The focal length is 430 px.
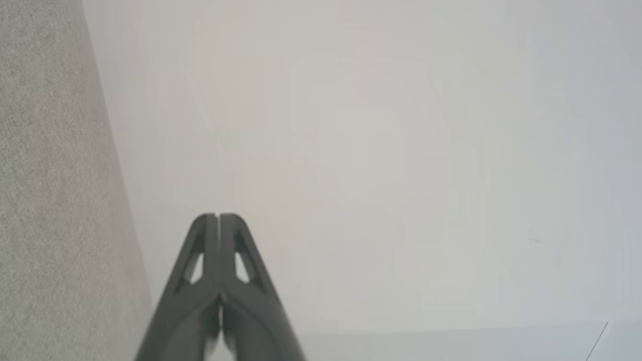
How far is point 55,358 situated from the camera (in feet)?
0.68

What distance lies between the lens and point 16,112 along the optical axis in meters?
0.18

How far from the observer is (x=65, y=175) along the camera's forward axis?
230 mm

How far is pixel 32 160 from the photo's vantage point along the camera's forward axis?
7.71 inches

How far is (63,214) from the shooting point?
22.4 cm

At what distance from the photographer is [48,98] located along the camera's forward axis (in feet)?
0.70
